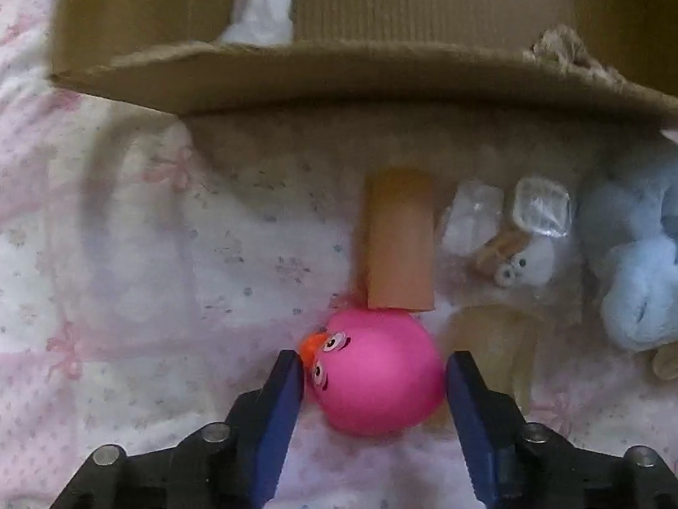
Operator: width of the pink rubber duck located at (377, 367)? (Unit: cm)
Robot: roughly 3.9 cm
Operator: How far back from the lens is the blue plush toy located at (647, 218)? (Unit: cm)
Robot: I'd say 12.1 cm.
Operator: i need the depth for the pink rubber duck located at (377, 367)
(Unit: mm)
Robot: About 105 mm.
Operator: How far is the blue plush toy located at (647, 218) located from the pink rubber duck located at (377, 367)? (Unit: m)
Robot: Best guess: 0.115 m.
